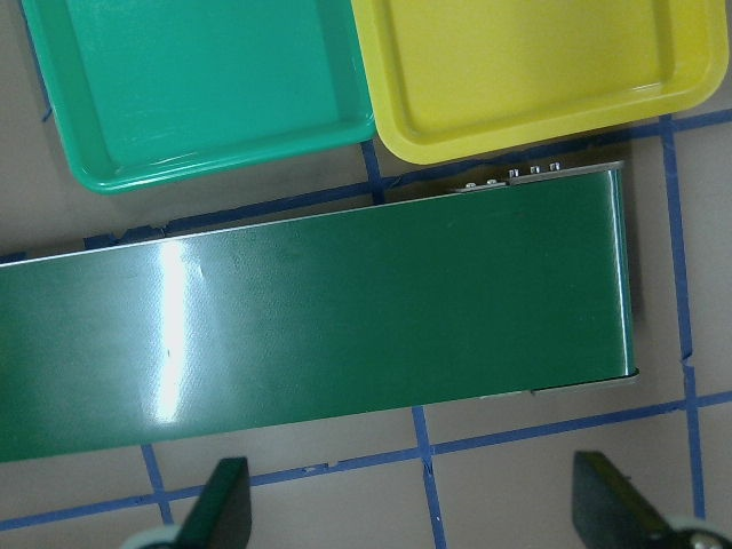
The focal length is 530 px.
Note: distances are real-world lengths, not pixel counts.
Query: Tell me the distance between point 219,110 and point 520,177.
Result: 24.1 cm
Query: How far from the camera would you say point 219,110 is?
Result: 42.5 cm
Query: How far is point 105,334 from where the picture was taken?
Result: 38.9 cm
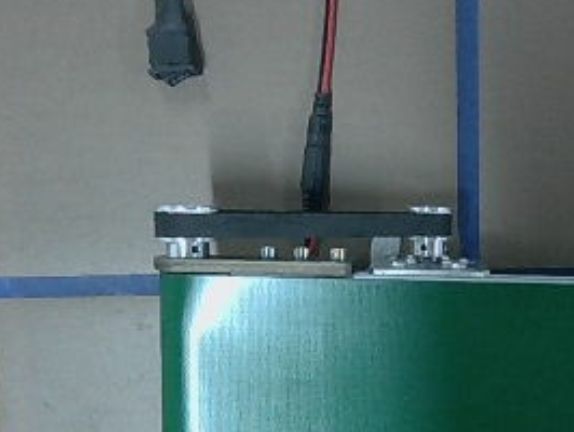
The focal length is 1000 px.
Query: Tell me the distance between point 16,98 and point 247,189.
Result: 11.6 cm
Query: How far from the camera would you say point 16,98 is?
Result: 49.2 cm
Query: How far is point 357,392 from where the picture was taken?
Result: 40.5 cm
